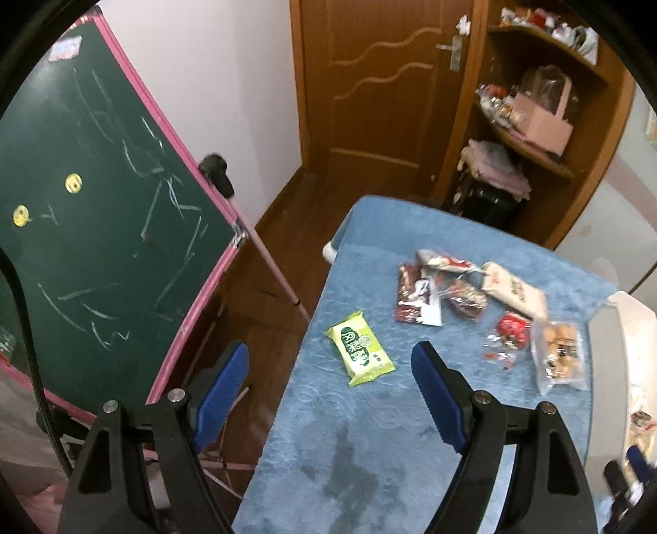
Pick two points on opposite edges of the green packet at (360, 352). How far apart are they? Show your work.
True size ~ 6.8 cm
Edges: (346, 319), (373, 380)
Apparent size = sqrt((373 - 346)**2 + (380 - 319)**2) = 67 px
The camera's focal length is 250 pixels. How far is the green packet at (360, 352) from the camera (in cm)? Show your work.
Distance from the camera = focal length * true size / apparent size = 250 * 6.8 / 67 = 25.4 cm
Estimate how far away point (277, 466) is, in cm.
18.8
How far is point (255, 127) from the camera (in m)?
0.91
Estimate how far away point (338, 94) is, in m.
1.07
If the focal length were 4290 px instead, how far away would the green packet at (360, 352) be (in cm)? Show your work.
Distance from the camera = focal length * true size / apparent size = 4290 * 6.8 / 67 = 435.4 cm
